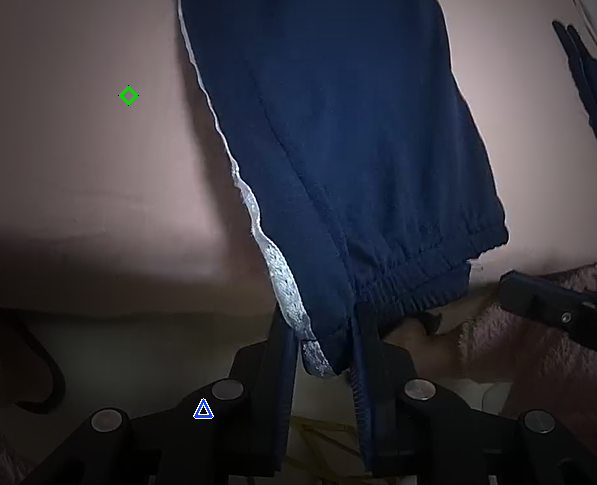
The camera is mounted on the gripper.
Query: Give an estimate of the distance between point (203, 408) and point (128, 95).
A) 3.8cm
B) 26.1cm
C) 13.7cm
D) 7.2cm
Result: C) 13.7cm
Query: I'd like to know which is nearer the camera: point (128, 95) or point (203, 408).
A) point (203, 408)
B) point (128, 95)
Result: A) point (203, 408)
